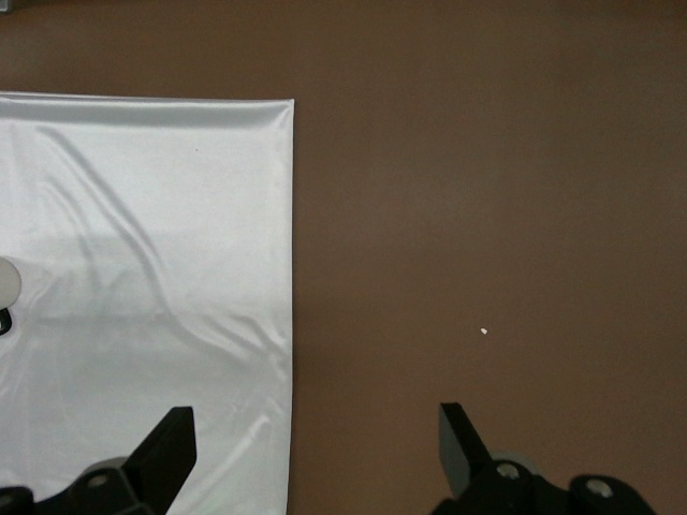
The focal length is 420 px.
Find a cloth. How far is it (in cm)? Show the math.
Pixel: (146, 206)
Edge pixels: (15, 303), (291, 304)
Span in the image = √((291 - 15)² + (304 - 303)²) = 276 px
True span ≈ 42.9 cm
Distance = focal length × true span / span in the image = 420 × 42.9 / 276 = 65.3 cm
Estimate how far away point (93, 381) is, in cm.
64.8
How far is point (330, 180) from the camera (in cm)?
64.4
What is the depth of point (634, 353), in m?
0.663
